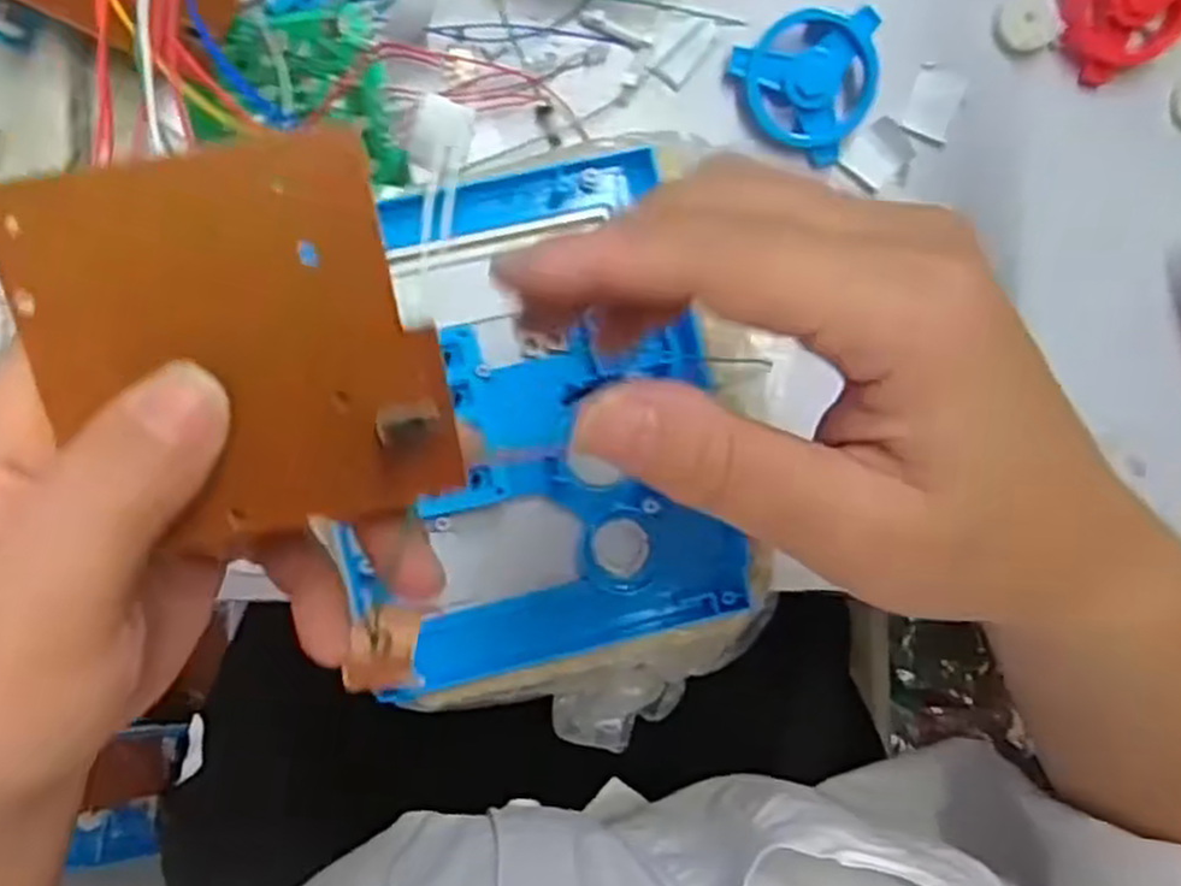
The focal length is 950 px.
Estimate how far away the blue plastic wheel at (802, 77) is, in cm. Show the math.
Edge pixels: (814, 7), (814, 167)
Physical size ≈ 6.0 cm
Size in the image = 167 − 7 = 160 px
Depth = focal length × physical size / size in the image = 950 × 6.0 / 160 = 35.6 cm
